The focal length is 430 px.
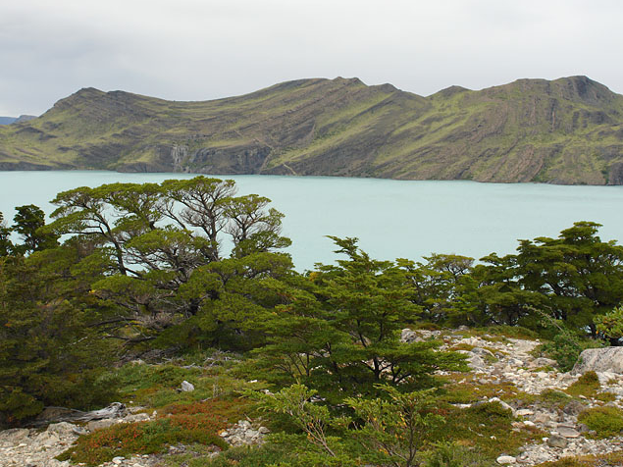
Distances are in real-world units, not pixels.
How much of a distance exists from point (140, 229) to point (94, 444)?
1468 cm

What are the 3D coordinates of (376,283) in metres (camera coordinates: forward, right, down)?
(10.75, 1.54, 1.21)

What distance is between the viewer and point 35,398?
12.0 metres

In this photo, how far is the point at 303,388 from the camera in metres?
7.05

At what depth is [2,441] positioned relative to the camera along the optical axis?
1102 cm

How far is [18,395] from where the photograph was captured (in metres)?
11.4

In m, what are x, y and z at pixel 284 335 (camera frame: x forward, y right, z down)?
(11.30, -0.77, 2.67)

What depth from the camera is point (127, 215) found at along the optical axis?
987 inches

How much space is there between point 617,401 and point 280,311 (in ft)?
29.6

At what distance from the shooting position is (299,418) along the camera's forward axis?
6287mm

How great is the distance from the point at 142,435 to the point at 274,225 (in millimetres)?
16255

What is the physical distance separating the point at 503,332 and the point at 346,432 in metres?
18.0

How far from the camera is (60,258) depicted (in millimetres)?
23541

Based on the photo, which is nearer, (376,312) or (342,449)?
(342,449)

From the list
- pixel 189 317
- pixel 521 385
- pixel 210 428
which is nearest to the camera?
pixel 210 428

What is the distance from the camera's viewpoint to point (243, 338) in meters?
22.9

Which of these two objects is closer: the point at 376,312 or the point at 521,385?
the point at 376,312

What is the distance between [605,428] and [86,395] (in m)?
13.9

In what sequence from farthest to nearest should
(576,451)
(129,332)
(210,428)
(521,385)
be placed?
(129,332) → (521,385) → (210,428) → (576,451)

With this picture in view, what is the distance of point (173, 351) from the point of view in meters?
22.2

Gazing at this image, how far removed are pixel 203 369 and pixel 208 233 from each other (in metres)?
9.36

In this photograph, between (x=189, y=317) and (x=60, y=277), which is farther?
(x=189, y=317)

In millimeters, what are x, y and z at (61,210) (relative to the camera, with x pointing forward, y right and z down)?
(23845, -14890, -1337)
